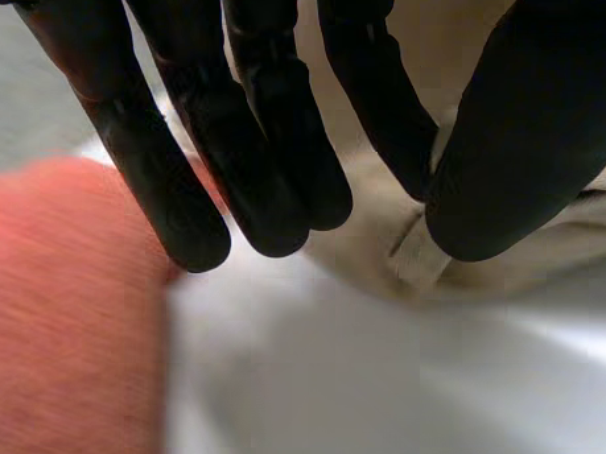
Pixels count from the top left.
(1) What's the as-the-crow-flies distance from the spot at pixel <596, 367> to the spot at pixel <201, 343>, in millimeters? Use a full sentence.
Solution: The 3D distance between the spot at pixel <596, 367> and the spot at pixel <201, 343> comes to 115 millimeters.
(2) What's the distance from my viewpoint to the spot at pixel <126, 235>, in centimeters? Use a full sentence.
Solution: The spot at pixel <126, 235> is at a depth of 19.2 centimeters.
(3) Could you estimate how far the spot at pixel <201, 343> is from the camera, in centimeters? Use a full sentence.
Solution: Measured from the camera, the spot at pixel <201, 343> is 16.9 centimeters away.
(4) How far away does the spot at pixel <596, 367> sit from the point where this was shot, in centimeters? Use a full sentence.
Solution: From the lens, the spot at pixel <596, 367> is about 10.9 centimeters away.
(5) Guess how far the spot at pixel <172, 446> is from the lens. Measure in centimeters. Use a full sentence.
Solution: The estimated depth of the spot at pixel <172, 446> from the camera is 14.1 centimeters.
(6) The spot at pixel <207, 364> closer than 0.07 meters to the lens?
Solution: No.
